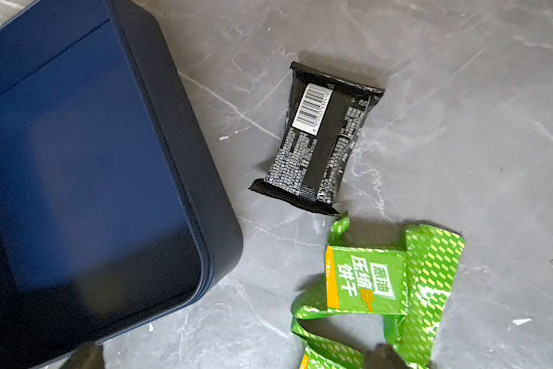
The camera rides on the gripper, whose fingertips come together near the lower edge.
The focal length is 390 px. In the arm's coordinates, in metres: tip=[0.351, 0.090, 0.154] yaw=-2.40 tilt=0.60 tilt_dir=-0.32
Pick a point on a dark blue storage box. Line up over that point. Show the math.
Dark blue storage box: at (53, 179)
Spot straight below the gripper: (300, 245)
Error right in the picture ≈ -0.183 m
Error up in the picture ≈ 0.034 m
Picture right, in the arm's axes = (cos(yaw), sin(yaw)) = (cos(-2.40), sin(-2.40)) = (-0.737, -0.675)
Picture up, in the arm's axes = (-sin(yaw), cos(yaw)) = (0.675, -0.737)
Move = error right × picture right + error up × picture up = -0.183 × (-0.737, -0.675) + 0.034 × (0.675, -0.737) = (0.158, 0.098) m
New position = tip + move = (0.351, 0.090) + (0.158, 0.098) = (0.509, 0.188) m
Distance to move = √(0.158² + 0.098²) = 0.186 m
Lined up already (within 0.02 m)? 0.186 ≥ 0.02, so no
